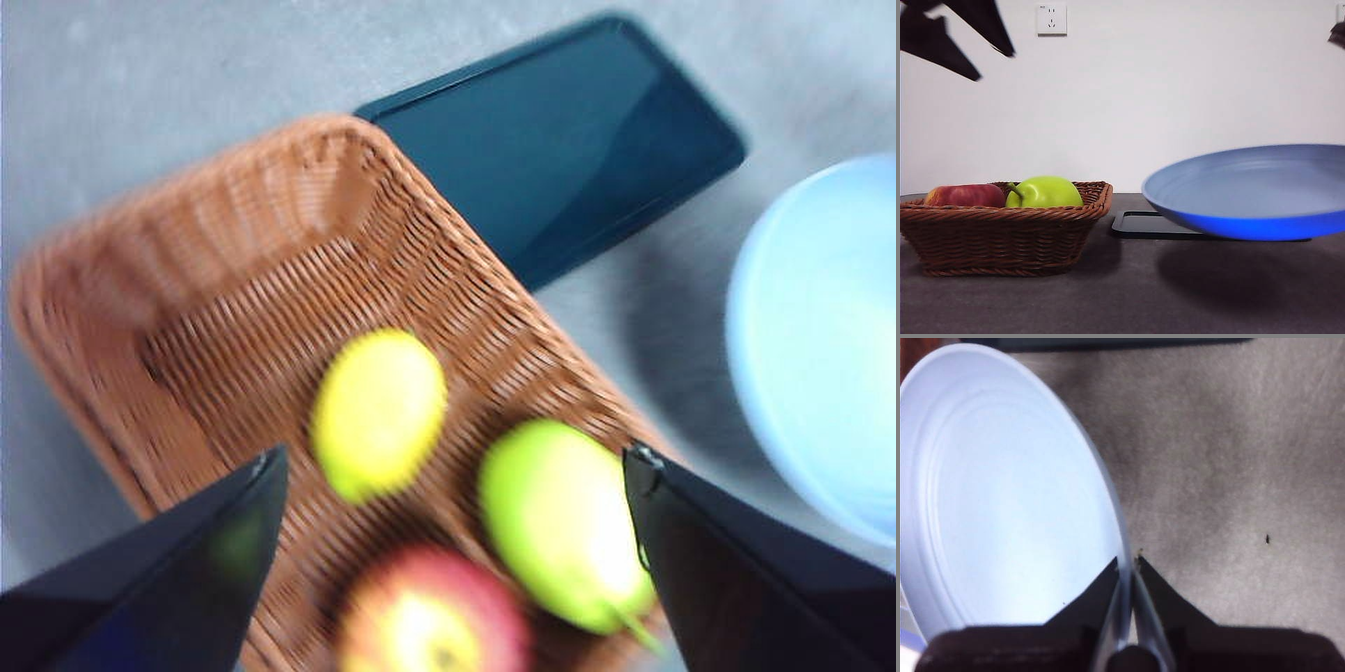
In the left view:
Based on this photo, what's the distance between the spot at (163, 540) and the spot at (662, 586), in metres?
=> 0.084
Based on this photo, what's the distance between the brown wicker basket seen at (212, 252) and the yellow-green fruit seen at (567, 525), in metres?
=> 0.227
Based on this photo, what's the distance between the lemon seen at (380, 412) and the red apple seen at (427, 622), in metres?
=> 0.089
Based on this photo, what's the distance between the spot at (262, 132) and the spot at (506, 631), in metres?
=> 0.322
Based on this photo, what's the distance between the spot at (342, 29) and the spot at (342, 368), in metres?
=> 0.282
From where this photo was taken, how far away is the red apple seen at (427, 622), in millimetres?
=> 240
